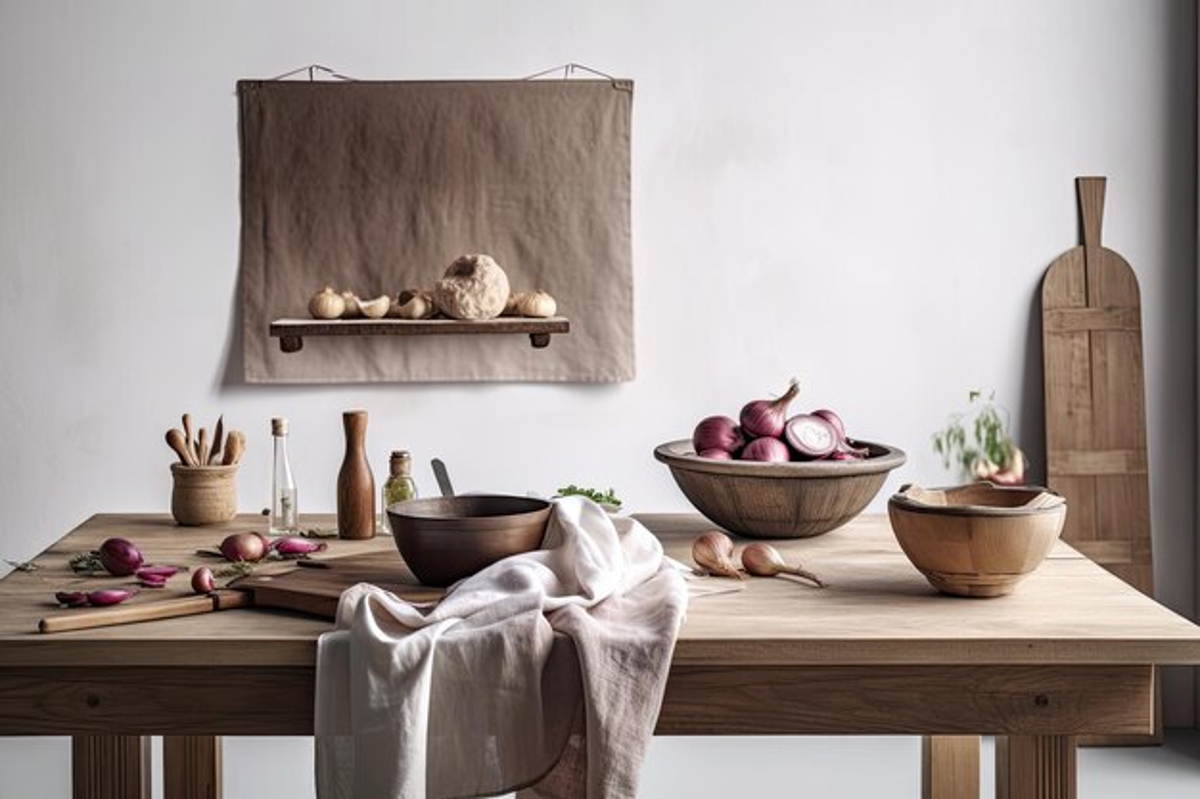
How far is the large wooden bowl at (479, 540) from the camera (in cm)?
209.2
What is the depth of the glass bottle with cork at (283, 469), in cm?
262.7
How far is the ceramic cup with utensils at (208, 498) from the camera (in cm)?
270.3
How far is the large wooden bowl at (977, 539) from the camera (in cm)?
202.7
